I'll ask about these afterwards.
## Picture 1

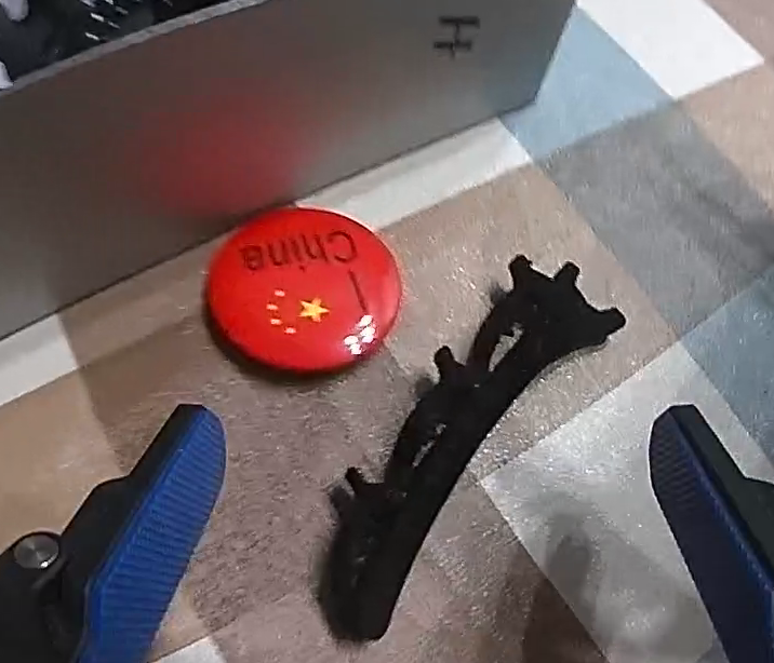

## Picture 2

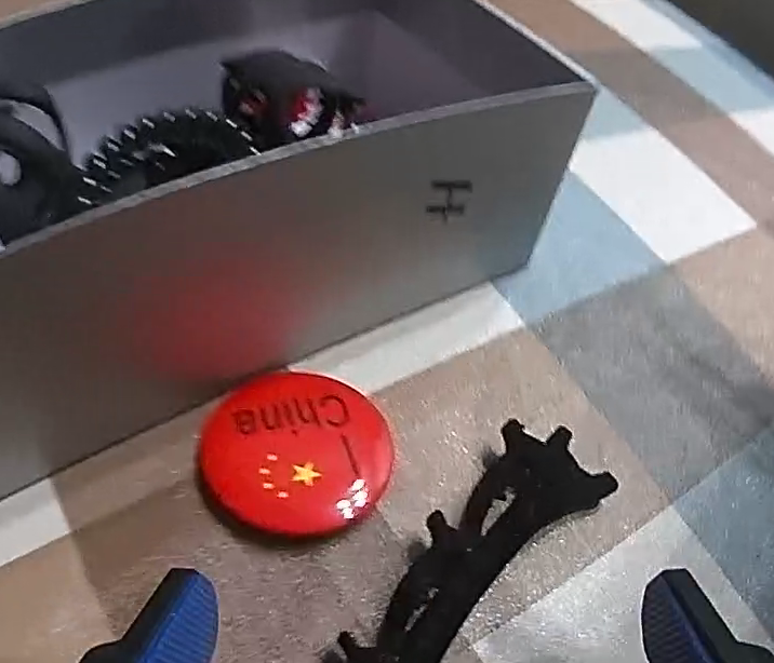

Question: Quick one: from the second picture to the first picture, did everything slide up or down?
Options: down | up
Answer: up

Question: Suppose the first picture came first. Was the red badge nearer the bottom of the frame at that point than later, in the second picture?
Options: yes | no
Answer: no

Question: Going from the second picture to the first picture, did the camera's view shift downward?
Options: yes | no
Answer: yes

